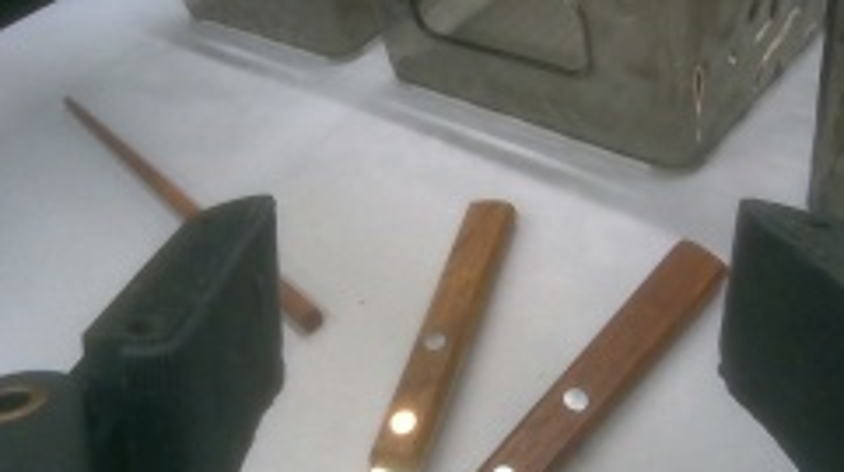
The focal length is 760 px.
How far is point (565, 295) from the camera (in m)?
0.23
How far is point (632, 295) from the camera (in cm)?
20.8
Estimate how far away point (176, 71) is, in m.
0.41
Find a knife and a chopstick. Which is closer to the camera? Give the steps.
Knife: at (544, 431), depth ~ 18.5 cm
Chopstick: at (173, 197), depth ~ 31.3 cm
Comparison: 18.5 < 31.3
Closer: knife
